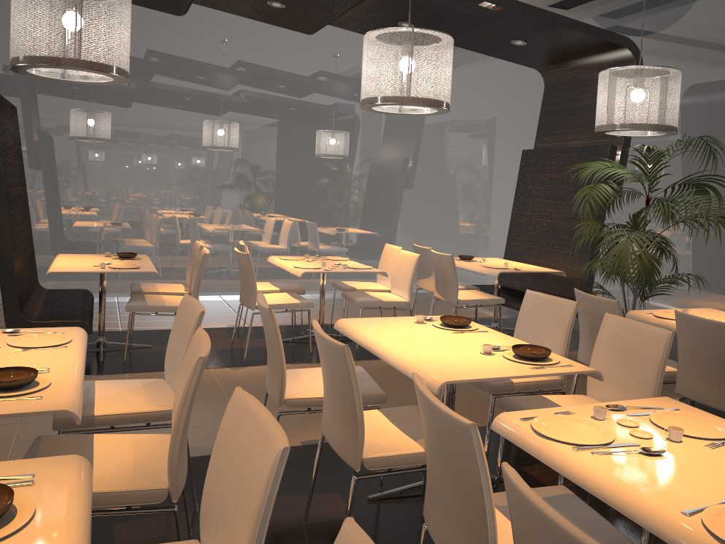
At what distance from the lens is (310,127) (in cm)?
809

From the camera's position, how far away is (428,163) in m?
8.78

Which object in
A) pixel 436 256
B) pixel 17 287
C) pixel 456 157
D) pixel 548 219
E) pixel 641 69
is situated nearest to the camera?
pixel 17 287

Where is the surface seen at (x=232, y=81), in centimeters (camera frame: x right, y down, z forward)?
(-157, -228, 766)

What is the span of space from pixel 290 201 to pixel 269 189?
31 cm

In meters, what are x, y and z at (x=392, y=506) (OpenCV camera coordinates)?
(0.13, 1.05, 3.01)

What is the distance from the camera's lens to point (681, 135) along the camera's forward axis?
23.1 ft

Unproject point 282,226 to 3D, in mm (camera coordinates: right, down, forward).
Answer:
(-1001, -575, 8138)

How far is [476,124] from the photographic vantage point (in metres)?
8.98

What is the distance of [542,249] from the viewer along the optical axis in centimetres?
692

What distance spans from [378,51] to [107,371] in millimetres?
2999

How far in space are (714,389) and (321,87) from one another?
604cm

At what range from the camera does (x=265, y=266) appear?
8128mm

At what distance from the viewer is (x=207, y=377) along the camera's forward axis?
4.79 metres

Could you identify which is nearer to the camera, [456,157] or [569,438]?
[569,438]

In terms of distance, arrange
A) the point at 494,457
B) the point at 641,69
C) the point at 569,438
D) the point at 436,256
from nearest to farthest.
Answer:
1. the point at 569,438
2. the point at 494,457
3. the point at 641,69
4. the point at 436,256

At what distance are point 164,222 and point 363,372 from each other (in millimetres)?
4903

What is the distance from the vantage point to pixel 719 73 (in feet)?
21.6

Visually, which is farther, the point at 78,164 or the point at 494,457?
the point at 78,164

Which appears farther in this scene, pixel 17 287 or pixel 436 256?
pixel 436 256

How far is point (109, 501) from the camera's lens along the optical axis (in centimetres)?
204

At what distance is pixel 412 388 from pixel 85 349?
8.47 ft

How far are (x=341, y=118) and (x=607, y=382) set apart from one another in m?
5.84
